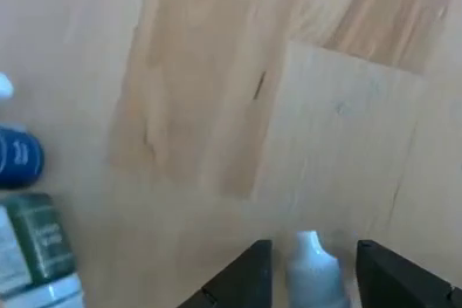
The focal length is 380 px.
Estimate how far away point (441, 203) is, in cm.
11.6
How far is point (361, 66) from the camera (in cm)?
11.4
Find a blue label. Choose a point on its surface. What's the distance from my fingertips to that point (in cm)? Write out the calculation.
Where the fingertips would meet: pixel (322, 262), depth ≈ 10.9 cm
Blue label: pixel (11, 168), depth ≈ 9.3 cm
Forward = object depth − fingertip depth = 9.3 − 10.9 = -1.6 cm
Right of the fingertips ≈ -7.8 cm
Down from the fingertips ≈ -2.6 cm
Total distance = √(forward² + right² + down²) = √((-1.6)² + (-7.8)² + (-2.6)²) = 8.4 cm
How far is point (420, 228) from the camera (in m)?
0.115
